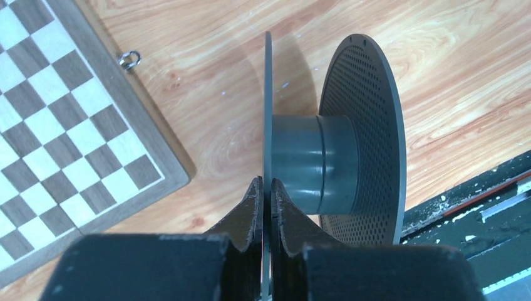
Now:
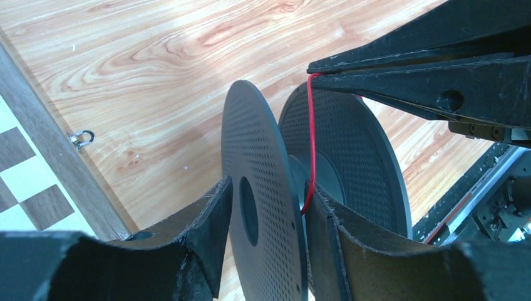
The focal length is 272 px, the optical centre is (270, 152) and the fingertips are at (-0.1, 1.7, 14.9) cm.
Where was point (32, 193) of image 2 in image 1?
[97, 110]
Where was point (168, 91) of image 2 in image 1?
[208, 6]
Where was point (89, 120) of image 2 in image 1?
[135, 40]
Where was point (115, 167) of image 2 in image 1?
[160, 89]
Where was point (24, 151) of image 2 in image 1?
[84, 73]
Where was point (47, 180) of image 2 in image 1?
[105, 100]
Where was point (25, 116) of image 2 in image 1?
[80, 39]
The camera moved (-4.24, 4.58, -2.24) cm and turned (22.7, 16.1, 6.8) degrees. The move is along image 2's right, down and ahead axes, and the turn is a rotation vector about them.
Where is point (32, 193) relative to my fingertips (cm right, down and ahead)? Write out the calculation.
In image 1: (97, 110)
Lens distortion: small
Corrected for the turn = (97, 110) rotated by (-22.7, -16.1, -6.8) degrees = (-47, 257)
Parallax in x = -47 − 32 = -79 px
Pixels from centre = -47 − 270 = -317 px
Depth = (focal length × move right − pixels from centre × move ahead) ÷ parallax = (272 × (-4.24) − (-317) × (-2.24)) ÷ (-79) = (-1153.28 − 710.08) ÷ (-79) = -1863.36 ÷ (-79) = 23.6 cm
Right of the camera ≈ -21.0 cm
Down from the camera ≈ 3.6 cm
Offset = (right, down, depth) − fingertips = (-21.0, 3.6, 23.6) − (-0.1, 1.7, 14.9) = (-20.9, 1.9, 8.7) cm
Between the fingers? no
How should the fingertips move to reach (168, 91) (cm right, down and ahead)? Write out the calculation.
In image 1: (208, 6)
Lens distortion: small
Corrected for the turn = (208, 6) rotated by (-22.7, -16.1, -6.8) degrees = (121, 130)
Parallax in x = 121 − 168 = -47 px
Pixels from centre = 121 − 270 = -149 px
Depth = (focal length × move right − pixels from centre × move ahead) ÷ parallax = (272 × (-4.24) − (-149) × (-2.24)) ÷ (-47) = (-1153.28 − 333.76) ÷ (-47) = -1487.04 ÷ (-47) = 31.6 cm
Right of the camera ≈ -11.9 cm
Down from the camera ≈ -7.2 cm
Offset = (right, down, depth) − fingertips = (-11.9, -7.2, 31.6) − (-0.1, 1.7, 14.9) = (-11.8, -8.9, 16.7) cm
Between the fingers? no
